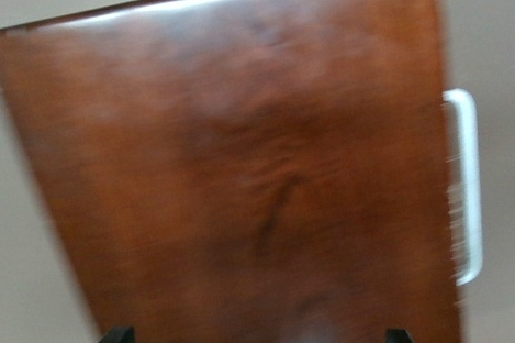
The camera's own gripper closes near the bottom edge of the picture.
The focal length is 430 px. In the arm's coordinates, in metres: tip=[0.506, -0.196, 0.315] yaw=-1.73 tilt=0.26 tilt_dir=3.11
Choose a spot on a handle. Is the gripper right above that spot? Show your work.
Handle: pixel (473, 230)
Spot straight below the gripper: (264, 217)
Error right in the picture ≈ 0.246 m
Error up in the picture ≈ -0.126 m
Picture right, in the arm's axes = (cos(yaw), sin(yaw)) = (cos(-1.73), sin(-1.73)) = (-0.159, -0.987)
Picture up, in the arm's axes = (-sin(yaw), cos(yaw)) = (0.987, -0.159)
Move = error right × picture right + error up × picture up = 0.246 × (-0.159, -0.987) + (-0.126) × (0.987, -0.159) = (-0.163, -0.223) m
Goal = tip + move = (0.506, -0.196) + (-0.163, -0.223) = (0.343, -0.419) m
Distance to move = √((-0.163)² + (-0.223)²) = 0.276 m
Lined up (within 0.02 m)? 0.276 ≥ 0.02, so no
